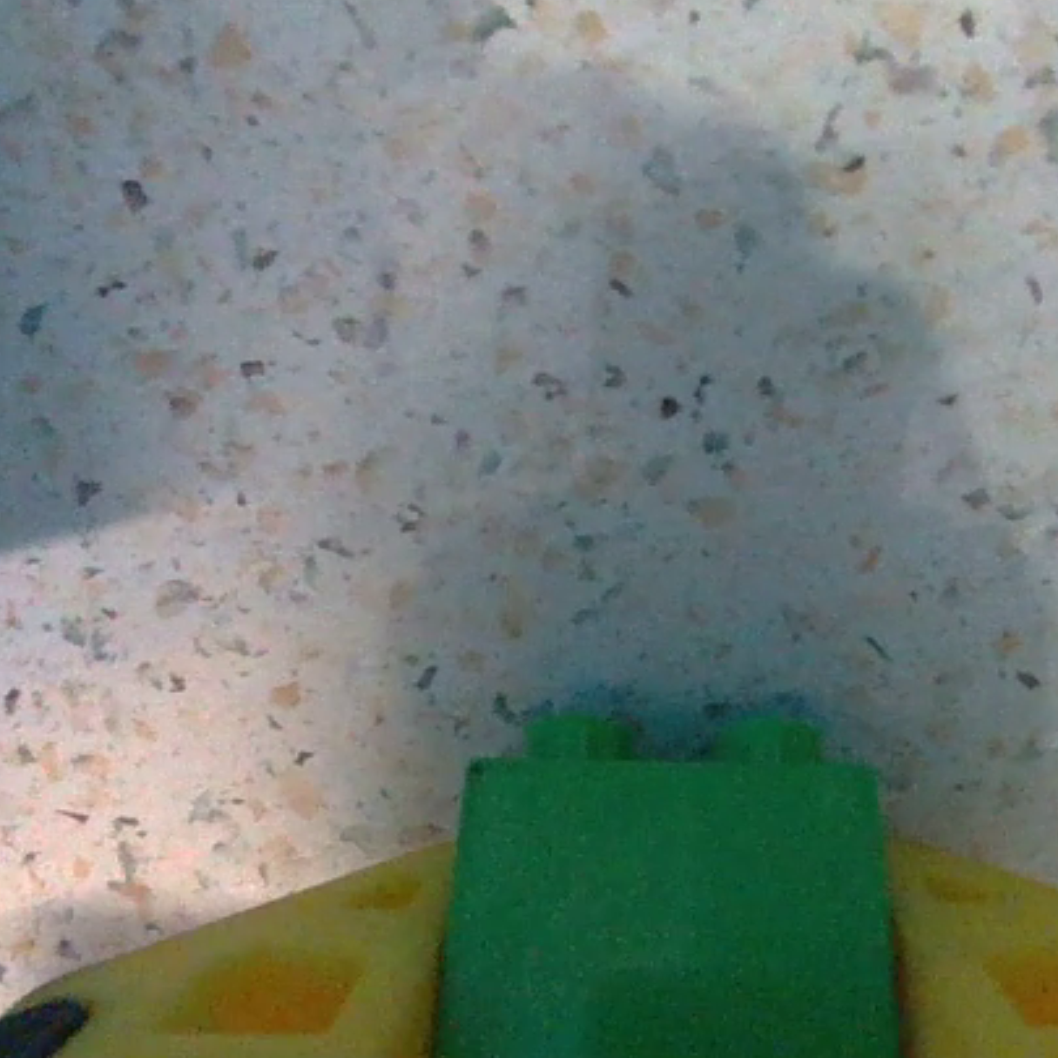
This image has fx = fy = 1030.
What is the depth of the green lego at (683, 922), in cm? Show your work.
True size ≈ 3.1 cm
Endpoints: (450, 922), (889, 922)
Size in pixels = 889 − 450 = 439 px
Distance = focal length × true size / size in pixels = 1030 × 3.1 / 439 = 7.3 cm
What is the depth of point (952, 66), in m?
0.077
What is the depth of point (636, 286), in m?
0.083
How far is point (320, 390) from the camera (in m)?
0.087
